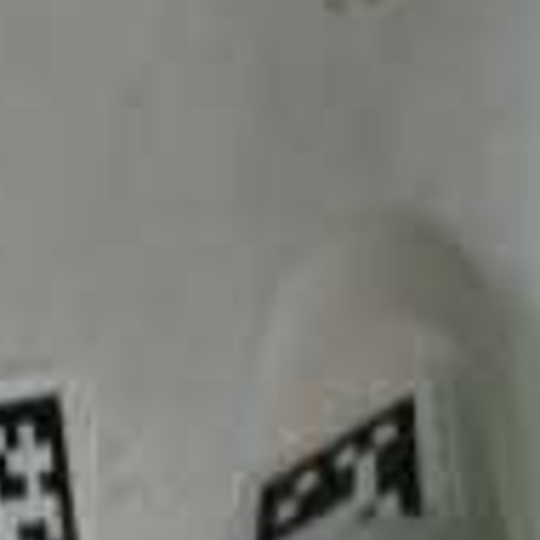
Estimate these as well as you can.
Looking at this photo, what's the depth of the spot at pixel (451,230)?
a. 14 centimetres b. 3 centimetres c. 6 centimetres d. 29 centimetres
a
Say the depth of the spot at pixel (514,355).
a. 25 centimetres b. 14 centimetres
b
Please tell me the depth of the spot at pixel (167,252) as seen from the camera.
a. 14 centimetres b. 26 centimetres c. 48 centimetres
a
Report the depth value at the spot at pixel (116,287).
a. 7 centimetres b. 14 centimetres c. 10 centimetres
b
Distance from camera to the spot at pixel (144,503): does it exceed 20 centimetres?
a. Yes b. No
b
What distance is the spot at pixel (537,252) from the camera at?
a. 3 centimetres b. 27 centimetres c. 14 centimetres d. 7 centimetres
c
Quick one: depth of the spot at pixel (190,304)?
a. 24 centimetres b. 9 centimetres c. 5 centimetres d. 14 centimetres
d
